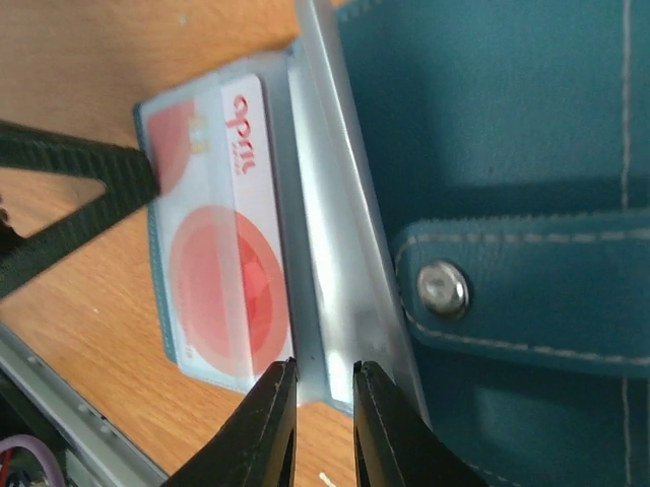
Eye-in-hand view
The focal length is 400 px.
Q: How far is pixel (153, 389) beyond pixel (253, 301) as seen from the camera?
A: 77 mm
Q: How far is pixel (119, 411) beyond pixel (43, 166) as seen from the camera?
A: 100 mm
Q: How far is pixel (327, 230) beyond pixel (508, 200) as seen from the camera?
A: 25 mm
Q: How much distance separates the camera from pixel (326, 271)?
A: 102 mm
